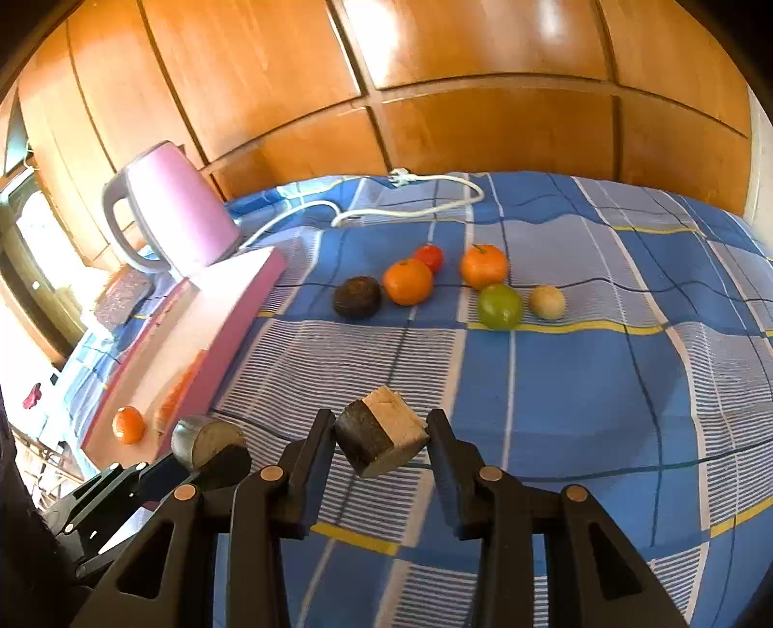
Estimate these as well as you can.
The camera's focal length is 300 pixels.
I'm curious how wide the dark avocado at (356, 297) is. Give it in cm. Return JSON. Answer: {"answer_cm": 4.0}
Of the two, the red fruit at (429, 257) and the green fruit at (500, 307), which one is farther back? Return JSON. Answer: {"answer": "red fruit"}
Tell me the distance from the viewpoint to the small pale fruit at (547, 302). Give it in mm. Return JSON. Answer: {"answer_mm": 179}
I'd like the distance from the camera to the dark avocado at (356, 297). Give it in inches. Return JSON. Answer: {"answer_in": 9.2}
